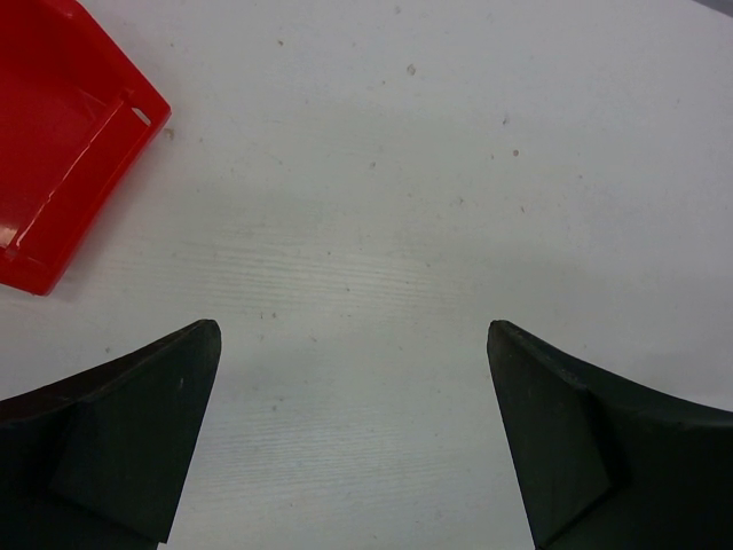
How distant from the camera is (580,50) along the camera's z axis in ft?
1.314

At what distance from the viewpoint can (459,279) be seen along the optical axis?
33.8 cm

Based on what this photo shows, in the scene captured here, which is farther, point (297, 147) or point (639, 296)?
point (639, 296)

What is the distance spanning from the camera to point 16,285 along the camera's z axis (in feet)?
0.663

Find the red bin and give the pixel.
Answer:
(69, 149)

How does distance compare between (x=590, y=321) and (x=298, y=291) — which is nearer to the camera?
(x=298, y=291)

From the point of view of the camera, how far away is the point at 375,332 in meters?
0.309

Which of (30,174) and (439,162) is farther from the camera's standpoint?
(439,162)

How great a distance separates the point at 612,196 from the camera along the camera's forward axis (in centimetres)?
40.4

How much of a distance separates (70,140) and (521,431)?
27.1cm

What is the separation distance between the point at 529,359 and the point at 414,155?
9.60 inches

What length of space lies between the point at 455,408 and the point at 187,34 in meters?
0.309

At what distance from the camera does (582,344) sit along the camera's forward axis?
38.2 cm

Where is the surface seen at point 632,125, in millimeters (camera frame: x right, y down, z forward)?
(246, -146, 420)

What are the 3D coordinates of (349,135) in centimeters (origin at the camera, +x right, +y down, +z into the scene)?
(-1.7, -10.0, 31.2)

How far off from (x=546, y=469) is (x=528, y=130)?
1.085 ft

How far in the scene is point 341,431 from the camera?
296 mm

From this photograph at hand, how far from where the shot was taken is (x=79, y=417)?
0.079 metres
